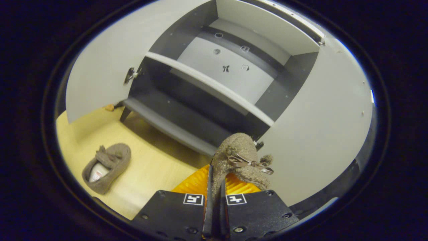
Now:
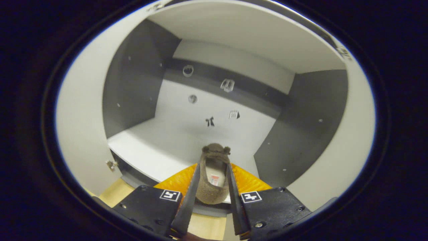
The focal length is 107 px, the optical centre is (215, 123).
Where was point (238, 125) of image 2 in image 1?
[247, 75]
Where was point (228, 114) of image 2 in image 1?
[241, 66]
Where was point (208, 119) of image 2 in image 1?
[225, 67]
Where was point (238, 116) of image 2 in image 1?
[247, 69]
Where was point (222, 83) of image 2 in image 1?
[241, 47]
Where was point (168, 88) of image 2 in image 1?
[199, 42]
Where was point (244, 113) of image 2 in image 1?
[252, 68]
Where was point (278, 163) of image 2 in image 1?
[279, 95]
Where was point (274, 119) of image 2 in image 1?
[272, 79]
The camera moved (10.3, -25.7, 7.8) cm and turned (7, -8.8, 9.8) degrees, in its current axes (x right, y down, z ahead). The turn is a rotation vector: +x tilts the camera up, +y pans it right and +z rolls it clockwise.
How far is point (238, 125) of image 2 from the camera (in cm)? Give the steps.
Same point in image 1: (247, 75)
Lens distortion: too large to triangulate
Depth by eye ~ 41.3 cm
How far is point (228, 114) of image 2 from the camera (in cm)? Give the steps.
Same point in image 1: (241, 66)
Lens distortion: too large to triangulate
Depth by eye ~ 40.6 cm
